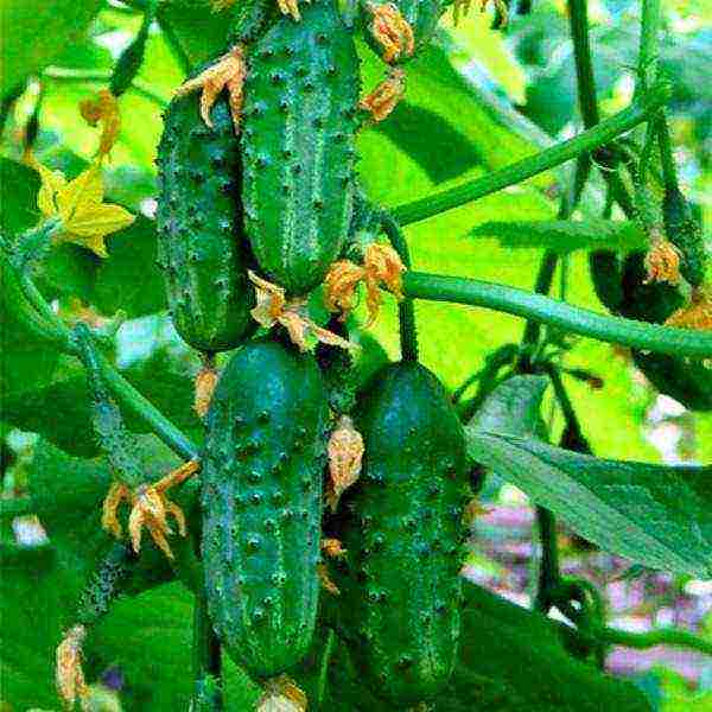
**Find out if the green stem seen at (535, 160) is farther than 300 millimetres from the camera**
Yes.

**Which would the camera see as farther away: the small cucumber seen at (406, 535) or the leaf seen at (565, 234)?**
leaf

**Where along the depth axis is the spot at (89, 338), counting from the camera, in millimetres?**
744

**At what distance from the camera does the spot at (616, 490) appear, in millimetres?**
786

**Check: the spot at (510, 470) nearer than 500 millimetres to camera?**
No.

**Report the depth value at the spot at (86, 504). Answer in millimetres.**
818

